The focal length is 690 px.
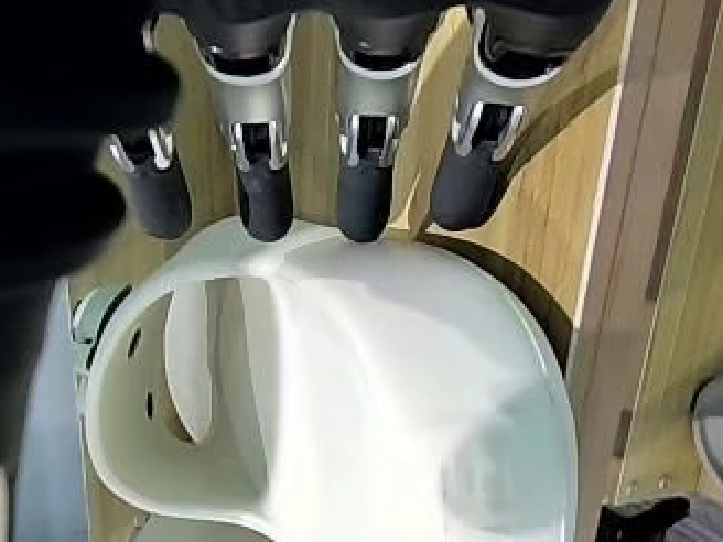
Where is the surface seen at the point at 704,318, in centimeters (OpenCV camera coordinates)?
(22.0, 3.2, 46.4)

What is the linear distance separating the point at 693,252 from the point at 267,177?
0.364 meters

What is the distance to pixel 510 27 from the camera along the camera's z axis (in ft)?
0.326

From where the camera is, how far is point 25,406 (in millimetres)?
67

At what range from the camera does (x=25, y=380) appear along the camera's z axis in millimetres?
64

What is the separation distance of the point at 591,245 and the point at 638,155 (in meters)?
0.017

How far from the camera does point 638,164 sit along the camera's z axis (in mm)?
129

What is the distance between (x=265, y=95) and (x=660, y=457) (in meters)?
0.452

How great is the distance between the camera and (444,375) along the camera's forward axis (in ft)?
0.444

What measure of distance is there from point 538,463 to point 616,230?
0.045 m

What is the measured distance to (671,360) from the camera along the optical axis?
0.464 m

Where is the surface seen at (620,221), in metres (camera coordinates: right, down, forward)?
(0.046, -0.008, 0.130)

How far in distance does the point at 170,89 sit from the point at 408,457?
0.303ft

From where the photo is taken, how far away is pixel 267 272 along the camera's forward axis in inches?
6.25

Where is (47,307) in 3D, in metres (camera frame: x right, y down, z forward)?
(-0.029, 0.003, 0.063)

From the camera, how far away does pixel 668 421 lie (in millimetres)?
482

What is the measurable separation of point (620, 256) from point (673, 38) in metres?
0.037

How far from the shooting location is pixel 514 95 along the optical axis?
12.3cm
